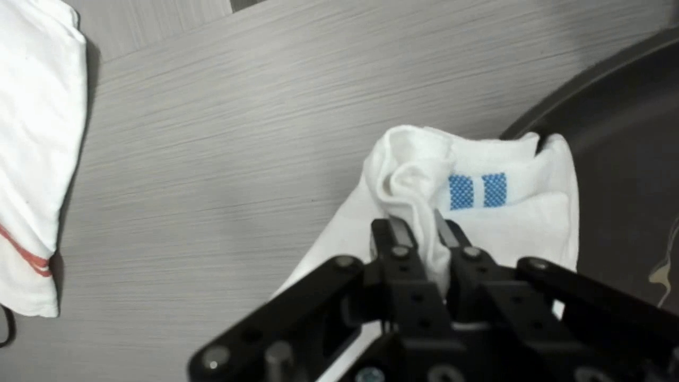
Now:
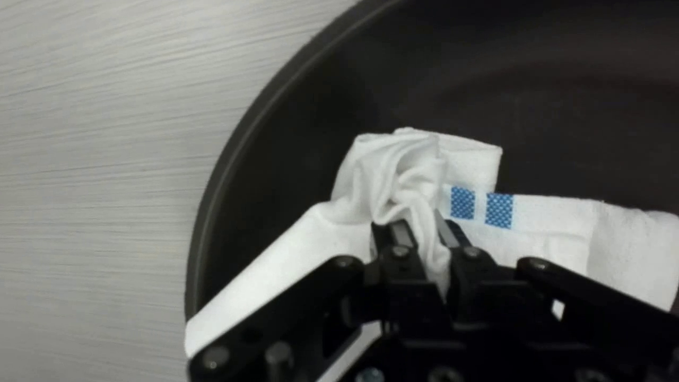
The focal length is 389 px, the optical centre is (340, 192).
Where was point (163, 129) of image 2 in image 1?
[333, 164]
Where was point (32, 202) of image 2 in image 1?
[192, 238]
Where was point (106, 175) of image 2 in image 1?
[272, 208]
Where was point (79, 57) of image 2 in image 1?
[248, 108]
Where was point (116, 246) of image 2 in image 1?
[280, 269]
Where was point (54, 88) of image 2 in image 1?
[220, 136]
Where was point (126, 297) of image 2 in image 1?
hidden
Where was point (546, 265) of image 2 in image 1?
on the gripper
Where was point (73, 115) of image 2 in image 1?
[240, 159]
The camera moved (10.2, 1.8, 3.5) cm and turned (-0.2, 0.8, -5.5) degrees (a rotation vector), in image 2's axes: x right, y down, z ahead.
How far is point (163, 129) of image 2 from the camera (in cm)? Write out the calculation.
Same point in image 1: (333, 164)
Lens distortion: small
With the camera's turn undone = (333, 164) rotated by (0.2, -0.8, 5.5) degrees = (330, 162)
Parallax in x = 330 - 163 = 167 px
Pixels from centre = 330 - 340 = -10 px
Depth = (focal length × move right - pixels from centre × move ahead) / parallax = (389 × 10.2 - (-10) × 3.5) / 167 = (3967.8 - (-35)) / 167 = 4002.8 / 167 = 24.0 cm
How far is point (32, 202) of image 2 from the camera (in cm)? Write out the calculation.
Same point in image 1: (192, 238)
Lens distortion: small
With the camera's turn undone = (192, 238) rotated by (0.2, -0.8, 5.5) degrees = (182, 222)
Parallax in x = 182 - 32 = 150 px
Pixels from centre = 182 - 340 = -158 px
Depth = (focal length × move right - pixels from centre × move ahead) / parallax = (389 × 10.2 - (-158) × 3.5) / 150 = (3967.8 - (-553)) / 150 = 4520.8 / 150 = 30.1 cm
